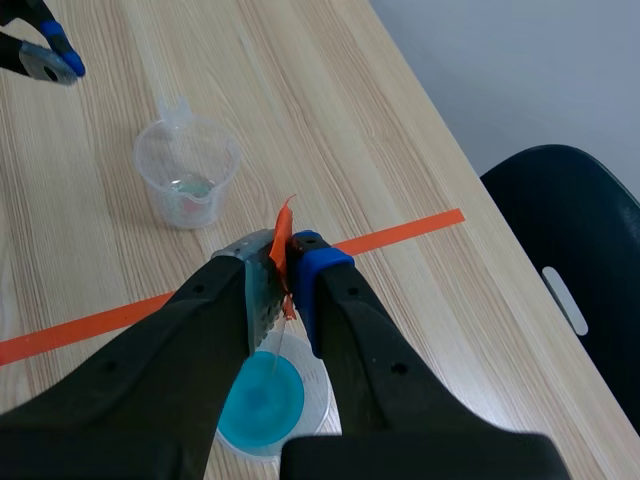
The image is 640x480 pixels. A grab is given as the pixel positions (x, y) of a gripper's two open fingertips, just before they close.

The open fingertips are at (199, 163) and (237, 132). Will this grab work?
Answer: Yes

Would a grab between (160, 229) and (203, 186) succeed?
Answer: Yes

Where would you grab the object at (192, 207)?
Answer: [[118, 164], [170, 165]]

